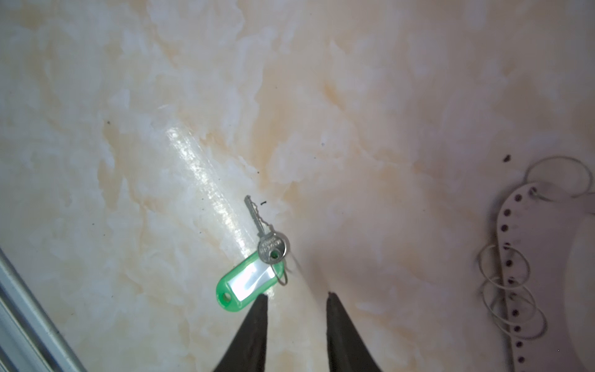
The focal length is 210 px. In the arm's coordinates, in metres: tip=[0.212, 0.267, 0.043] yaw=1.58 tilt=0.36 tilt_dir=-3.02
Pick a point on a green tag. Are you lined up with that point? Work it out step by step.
Green tag: at (251, 278)
Going straight down, the gripper lands at: (295, 266)
Gap right in the picture ≈ -0.028 m
Gap up in the picture ≈ -0.008 m
Picture right, in the arm's axes = (cos(yaw), sin(yaw)) = (cos(1.58), sin(1.58)) = (-0.009, 1.000)
Picture up, in the arm's axes = (-sin(yaw), cos(yaw)) = (-1.000, -0.009)
Move = gap right * picture right + gap up * picture up = -0.028 * (-0.009, 1.000) + (-0.008) * (-1.000, -0.009) = (0.008, -0.028) m
New position = tip + move = (0.212, 0.267) + (0.008, -0.028) = (0.220, 0.239) m
Length of the move = sqrt(0.008^2 + (-0.028)^2) = 0.029 m
Lined up (within 0.02 m)? 0.029 >= 0.02, so no
